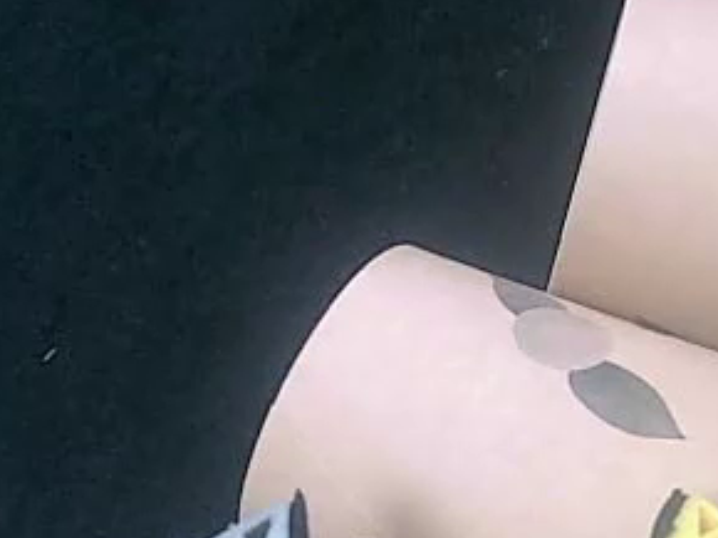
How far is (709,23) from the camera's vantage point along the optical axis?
0.546 feet

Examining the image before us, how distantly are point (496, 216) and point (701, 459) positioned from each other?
8.4 cm

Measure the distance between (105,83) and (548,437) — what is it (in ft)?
0.39

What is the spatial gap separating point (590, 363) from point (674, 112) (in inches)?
1.62

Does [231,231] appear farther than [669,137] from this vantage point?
Yes

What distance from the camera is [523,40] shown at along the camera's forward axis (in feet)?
0.71

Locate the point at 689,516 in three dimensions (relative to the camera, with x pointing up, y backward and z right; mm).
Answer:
(-28, -124, 38)

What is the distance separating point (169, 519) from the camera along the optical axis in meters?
0.19

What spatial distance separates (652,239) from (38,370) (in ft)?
0.35

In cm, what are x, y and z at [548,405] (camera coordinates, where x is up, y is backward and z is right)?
(-1.7, -13.9, 2.4)

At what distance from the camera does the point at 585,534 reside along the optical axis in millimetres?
131

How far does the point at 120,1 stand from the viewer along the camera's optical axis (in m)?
0.22

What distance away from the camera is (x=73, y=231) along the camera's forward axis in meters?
0.21

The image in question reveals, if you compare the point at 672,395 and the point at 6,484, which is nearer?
the point at 672,395

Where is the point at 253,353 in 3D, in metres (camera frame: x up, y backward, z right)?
(-0.015, -0.201, -0.019)

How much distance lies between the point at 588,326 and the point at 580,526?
0.03m

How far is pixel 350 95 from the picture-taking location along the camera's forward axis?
0.21 m

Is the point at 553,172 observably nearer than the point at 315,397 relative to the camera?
No

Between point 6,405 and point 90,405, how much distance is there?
0.01 meters

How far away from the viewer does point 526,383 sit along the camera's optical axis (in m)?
0.14

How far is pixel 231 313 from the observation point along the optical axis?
0.667 ft
